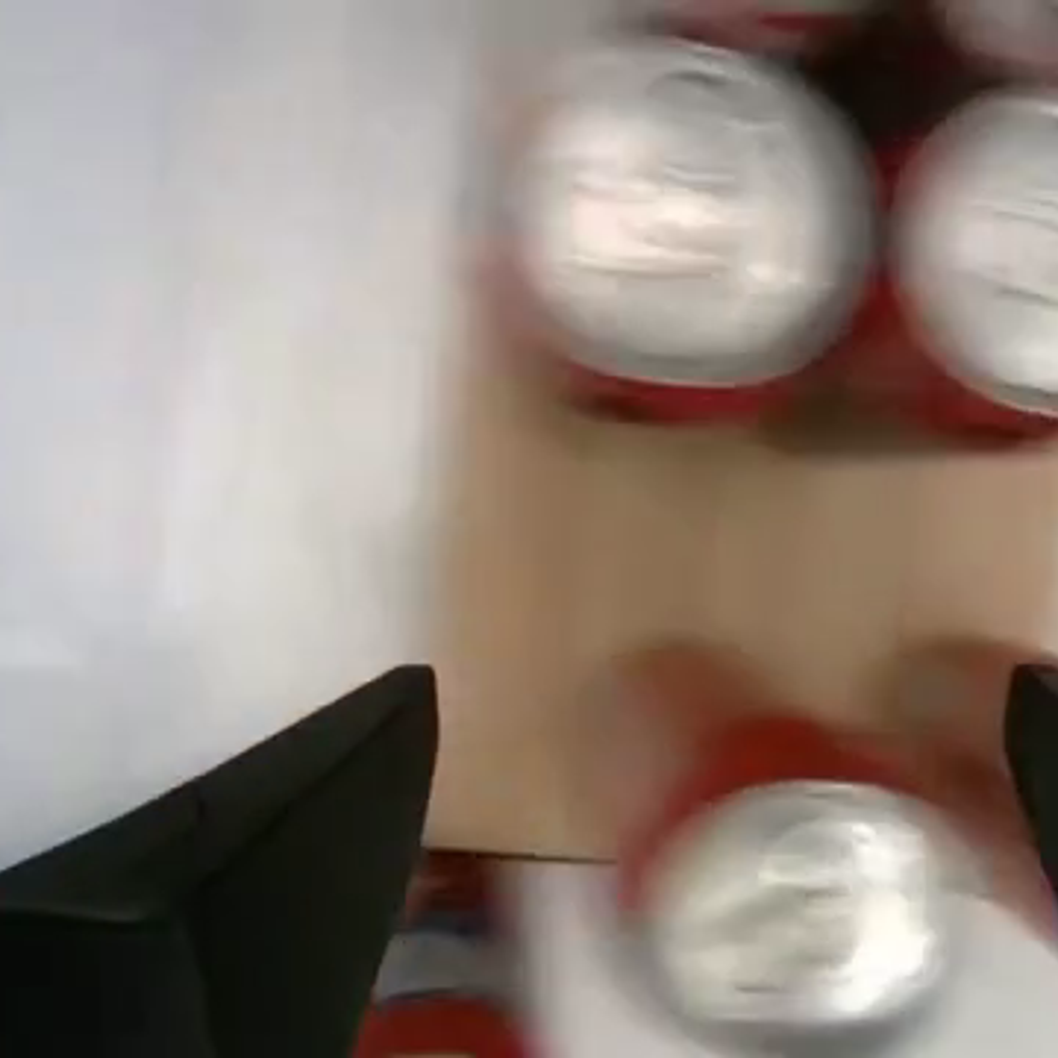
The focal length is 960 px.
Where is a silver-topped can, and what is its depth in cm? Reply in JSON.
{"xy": [692, 210], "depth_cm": 15.2}
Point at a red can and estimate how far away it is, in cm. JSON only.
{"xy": [1033, 324], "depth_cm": 16.3}
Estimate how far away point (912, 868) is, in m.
0.169
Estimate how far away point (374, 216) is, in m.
0.304
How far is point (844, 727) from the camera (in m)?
0.288
